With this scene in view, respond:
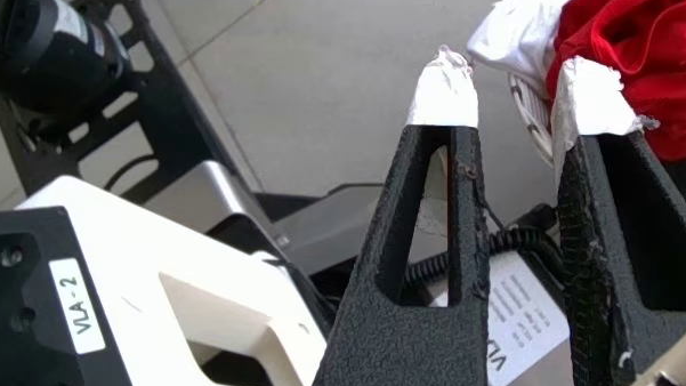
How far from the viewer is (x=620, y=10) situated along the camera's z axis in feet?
1.616

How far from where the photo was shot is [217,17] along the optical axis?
1.273m

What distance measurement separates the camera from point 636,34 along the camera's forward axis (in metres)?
0.503

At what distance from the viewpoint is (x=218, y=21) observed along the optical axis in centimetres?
127.1

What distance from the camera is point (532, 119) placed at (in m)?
0.625

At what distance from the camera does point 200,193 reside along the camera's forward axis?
2.292ft

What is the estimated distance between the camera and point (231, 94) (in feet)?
3.989

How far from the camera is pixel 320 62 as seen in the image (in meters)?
1.152

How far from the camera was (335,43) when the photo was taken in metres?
1.148
